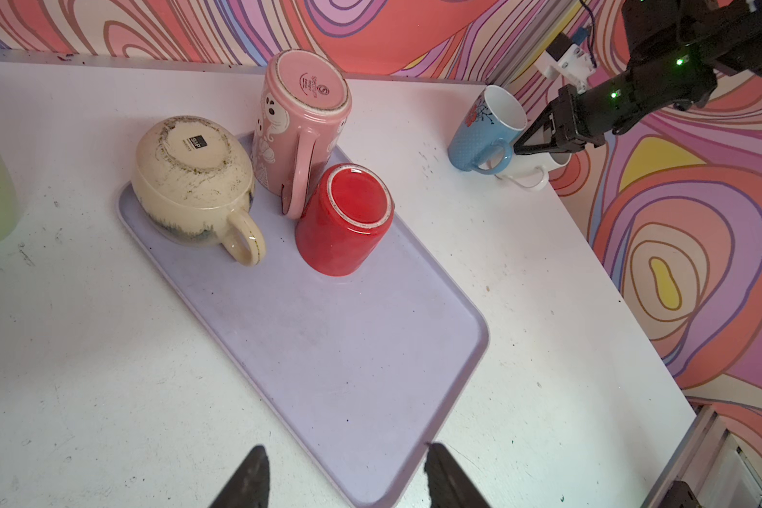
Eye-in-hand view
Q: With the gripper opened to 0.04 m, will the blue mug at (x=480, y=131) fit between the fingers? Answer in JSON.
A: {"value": false}
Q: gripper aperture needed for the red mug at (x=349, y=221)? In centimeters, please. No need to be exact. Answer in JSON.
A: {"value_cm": 8}
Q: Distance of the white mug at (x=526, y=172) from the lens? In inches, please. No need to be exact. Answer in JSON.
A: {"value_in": 22}
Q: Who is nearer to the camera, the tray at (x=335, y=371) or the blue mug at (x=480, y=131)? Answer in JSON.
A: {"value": "tray"}
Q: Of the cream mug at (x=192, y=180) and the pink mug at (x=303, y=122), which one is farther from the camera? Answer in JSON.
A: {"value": "pink mug"}
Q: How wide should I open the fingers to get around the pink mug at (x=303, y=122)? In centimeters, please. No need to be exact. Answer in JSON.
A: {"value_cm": 8}
